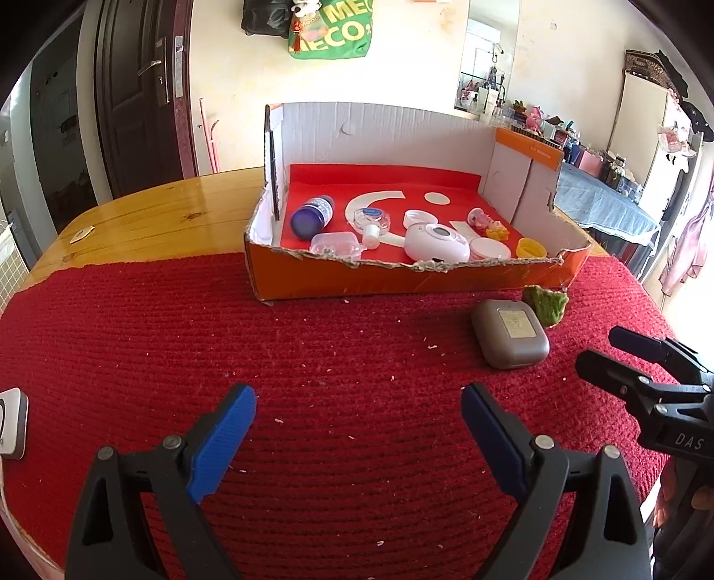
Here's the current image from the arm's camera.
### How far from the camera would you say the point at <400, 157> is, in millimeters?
307 mm

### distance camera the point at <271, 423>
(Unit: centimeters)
12.1 cm

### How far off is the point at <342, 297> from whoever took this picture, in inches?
7.2 in

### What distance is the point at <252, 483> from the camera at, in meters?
0.100 m

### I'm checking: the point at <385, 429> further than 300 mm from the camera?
no

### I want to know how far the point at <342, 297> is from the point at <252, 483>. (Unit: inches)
5.0 in

